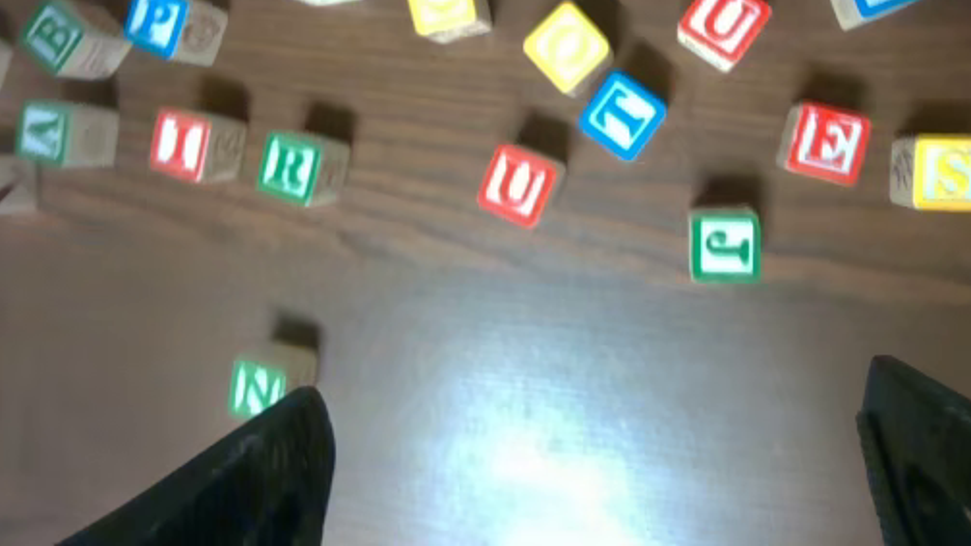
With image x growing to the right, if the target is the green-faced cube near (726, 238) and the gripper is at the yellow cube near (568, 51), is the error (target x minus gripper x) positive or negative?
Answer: Positive.
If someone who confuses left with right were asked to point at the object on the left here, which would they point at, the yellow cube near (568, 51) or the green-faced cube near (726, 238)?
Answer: The green-faced cube.
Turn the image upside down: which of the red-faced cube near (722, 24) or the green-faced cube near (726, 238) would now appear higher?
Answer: The green-faced cube.
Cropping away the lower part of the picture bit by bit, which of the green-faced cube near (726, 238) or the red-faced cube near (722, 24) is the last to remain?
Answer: The red-faced cube.
